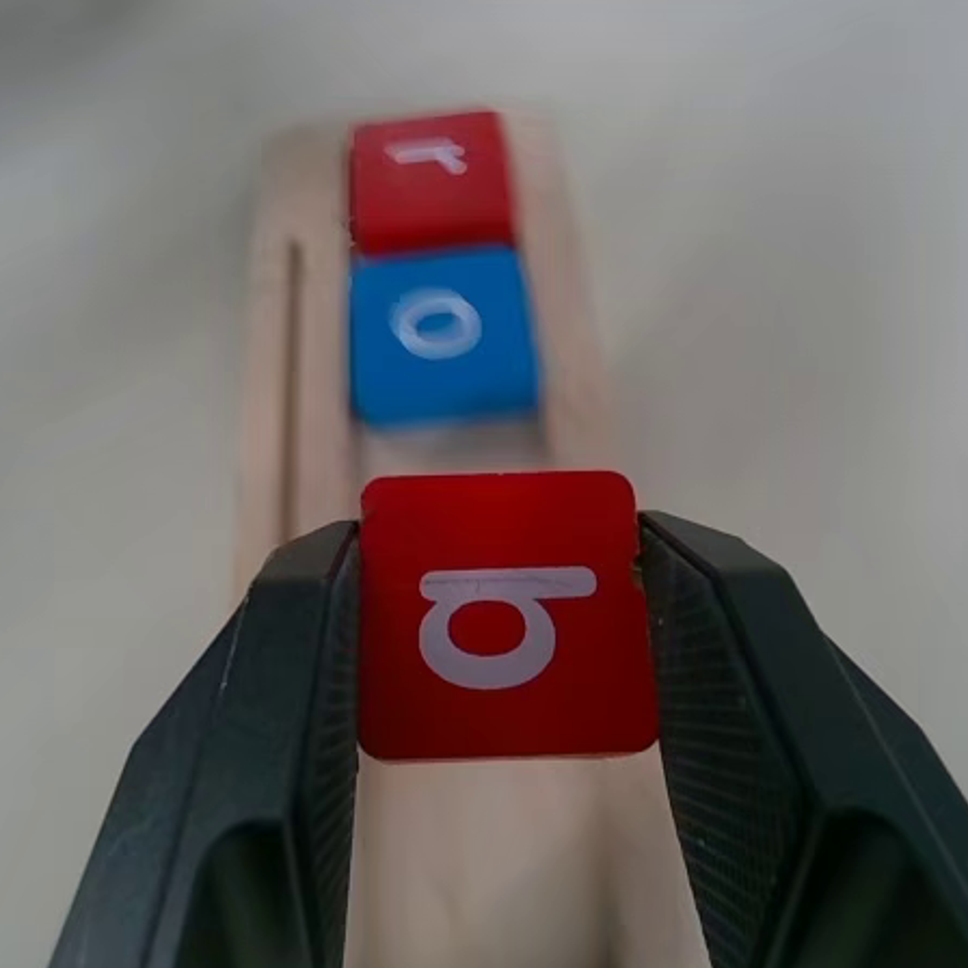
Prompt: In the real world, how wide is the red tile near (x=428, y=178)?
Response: approximately 2.9 cm

